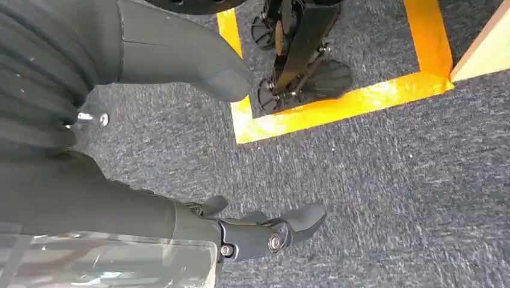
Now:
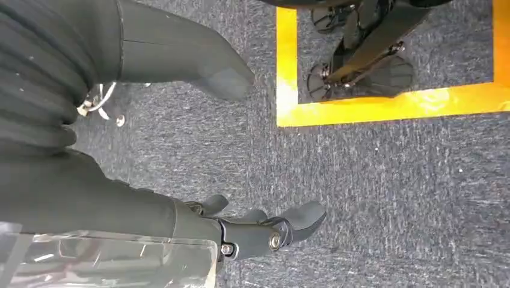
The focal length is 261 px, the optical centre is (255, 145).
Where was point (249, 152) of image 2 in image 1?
[213, 174]
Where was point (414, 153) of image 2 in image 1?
[367, 147]
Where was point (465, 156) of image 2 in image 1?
[411, 142]
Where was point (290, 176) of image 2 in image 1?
[257, 191]
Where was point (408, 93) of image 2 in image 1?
[350, 92]
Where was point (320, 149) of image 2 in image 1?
[281, 159]
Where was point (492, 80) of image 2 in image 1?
[419, 70]
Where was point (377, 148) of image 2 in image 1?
[333, 148]
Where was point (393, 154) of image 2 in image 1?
[348, 151]
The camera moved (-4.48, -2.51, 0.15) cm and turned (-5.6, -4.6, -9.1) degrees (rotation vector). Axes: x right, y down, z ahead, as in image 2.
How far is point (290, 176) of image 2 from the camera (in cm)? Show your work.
In image 1: (257, 191)
Lens distortion: small
Corrected for the turn = (257, 191) rotated by (5.6, 4.6, 9.1) degrees = (273, 167)
Disparity in x = 273 - 290 = -17 px
Pixels from centre = 273 - 255 = 18 px
Depth = (focal length * move right - pixels from centre * move ahead) / disparity = (261 * (-4.48) - 18 * 0.15) / (-17) = (-1169.28 - 2.7) / (-17) = -1171.98 / (-17) = 68.9 cm
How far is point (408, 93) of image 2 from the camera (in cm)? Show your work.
In image 1: (350, 92)
Lens distortion: small
Corrected for the turn = (350, 92) rotated by (5.6, 4.6, 9.1) degrees = (387, 81)
Disparity in x = 387 - 408 = -21 px
Pixels from centre = 387 - 255 = 132 px
Depth = (focal length * move right - pixels from centre * move ahead) / disparity = (261 * (-4.48) - 132 * 0.15) / (-21) = (-1169.28 - 19.8) / (-21) = -1189.08 / (-21) = 56.6 cm
